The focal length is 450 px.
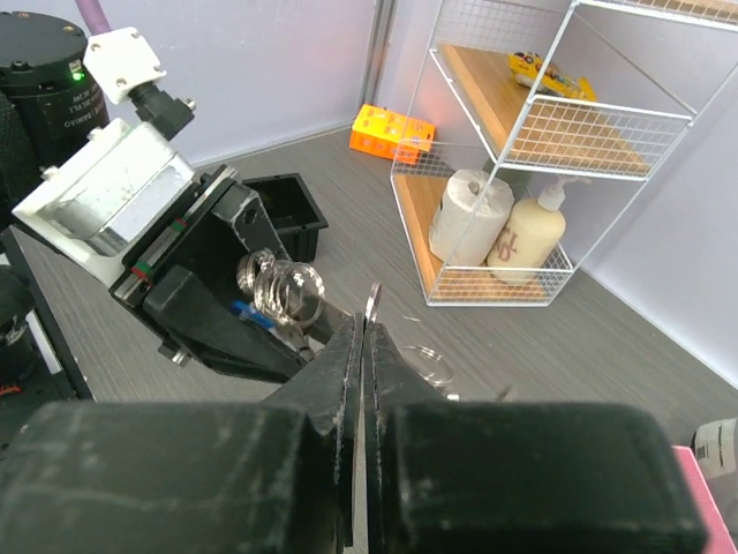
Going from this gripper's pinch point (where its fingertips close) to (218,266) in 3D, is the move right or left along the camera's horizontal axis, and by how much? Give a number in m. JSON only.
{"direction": "left", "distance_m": 0.072}

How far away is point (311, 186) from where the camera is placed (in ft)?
2.541

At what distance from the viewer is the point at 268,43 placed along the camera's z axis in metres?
0.766

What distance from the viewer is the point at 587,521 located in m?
0.030

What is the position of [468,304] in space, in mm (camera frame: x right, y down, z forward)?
(143, 40, 659)

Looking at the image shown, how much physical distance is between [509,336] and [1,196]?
57.3 centimetres

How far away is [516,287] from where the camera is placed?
68.6cm

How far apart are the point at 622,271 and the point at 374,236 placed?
1.349ft

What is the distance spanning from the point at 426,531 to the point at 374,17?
0.990m

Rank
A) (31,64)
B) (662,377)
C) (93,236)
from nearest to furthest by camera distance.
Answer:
1. (93,236)
2. (31,64)
3. (662,377)

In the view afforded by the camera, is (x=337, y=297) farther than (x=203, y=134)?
No

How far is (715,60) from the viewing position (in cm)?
54.7

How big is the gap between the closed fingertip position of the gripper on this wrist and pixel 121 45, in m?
0.130

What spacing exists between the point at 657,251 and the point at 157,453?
2.604 ft

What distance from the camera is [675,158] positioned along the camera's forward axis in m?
0.618

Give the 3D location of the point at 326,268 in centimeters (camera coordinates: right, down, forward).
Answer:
(-6.4, -1.2, 65.7)

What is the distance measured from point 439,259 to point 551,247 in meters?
0.161

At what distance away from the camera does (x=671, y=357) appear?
664 mm

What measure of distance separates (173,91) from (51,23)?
1.888 ft

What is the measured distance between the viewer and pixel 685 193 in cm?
62.5

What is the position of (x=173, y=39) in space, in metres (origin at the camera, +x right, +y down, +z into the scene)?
(-0.293, -0.351, 0.664)

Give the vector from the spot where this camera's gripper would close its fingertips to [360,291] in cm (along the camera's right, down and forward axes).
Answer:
(-1.2, 0.3, 48.9)

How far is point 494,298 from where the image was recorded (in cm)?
66.7

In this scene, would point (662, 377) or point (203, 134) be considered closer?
point (662, 377)

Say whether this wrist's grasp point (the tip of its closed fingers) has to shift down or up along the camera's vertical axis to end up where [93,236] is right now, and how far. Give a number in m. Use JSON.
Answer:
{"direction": "up", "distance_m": 0.032}

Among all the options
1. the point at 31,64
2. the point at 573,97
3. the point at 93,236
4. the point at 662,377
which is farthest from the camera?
the point at 662,377

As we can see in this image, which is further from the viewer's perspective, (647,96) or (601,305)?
(601,305)
